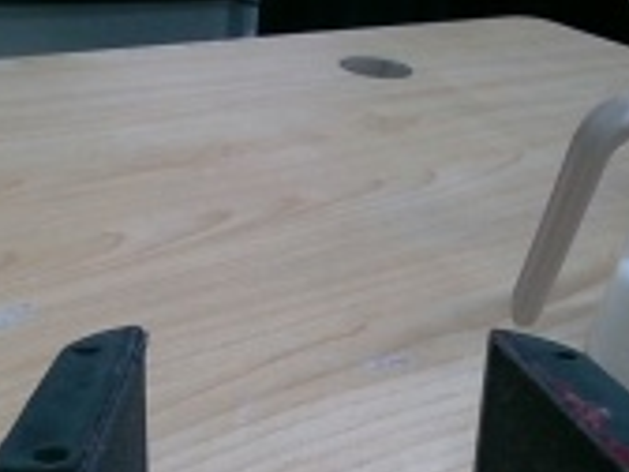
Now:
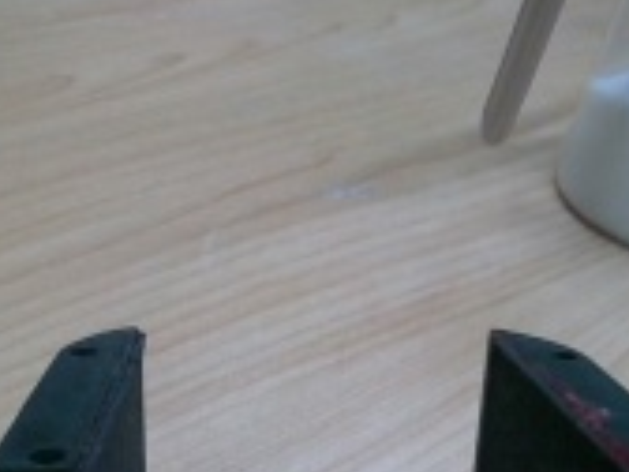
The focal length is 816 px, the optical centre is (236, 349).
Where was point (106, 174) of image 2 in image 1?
[148, 339]
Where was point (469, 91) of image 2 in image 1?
[504, 254]
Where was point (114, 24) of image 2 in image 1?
[165, 179]
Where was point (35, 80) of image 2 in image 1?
[88, 238]
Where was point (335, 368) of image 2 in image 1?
out of view
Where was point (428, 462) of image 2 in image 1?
out of view
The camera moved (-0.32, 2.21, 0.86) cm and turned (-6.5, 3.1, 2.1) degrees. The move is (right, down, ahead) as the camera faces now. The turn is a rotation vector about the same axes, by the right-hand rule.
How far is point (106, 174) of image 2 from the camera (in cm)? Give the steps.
Match in image 1: (148, 339)
Lens distortion: small
Without the rotation = (148, 339) rotated by (6.5, -3.1, -2.1) degrees = (100, 250)
Parallax in y = 250 - 174 = 76 px
Pixels from centre = 250 - 349 = -99 px
Depth = (focal length · move down - pixels from centre · move ahead) / parallax = (816 · 2.21 - (-99) · 0.86) / 76 = (1803.36 - (-85.14)) / 76 = 1888.5 / 76 = 24.8 cm
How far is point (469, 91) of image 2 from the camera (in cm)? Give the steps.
Match in image 1: (504, 254)
Lens distortion: small
Without the rotation = (504, 254) rotated by (6.5, -3.1, -2.1) degrees = (455, 152)
Parallax in y = 152 - 91 = 61 px
Pixels from centre = 152 - 349 = -197 px
Depth = (focal length · move down - pixels from centre · move ahead) / parallax = (816 · 2.21 - (-197) · 0.86) / 61 = (1803.36 - (-169.42)) / 61 = 1972.78 / 61 = 32.3 cm
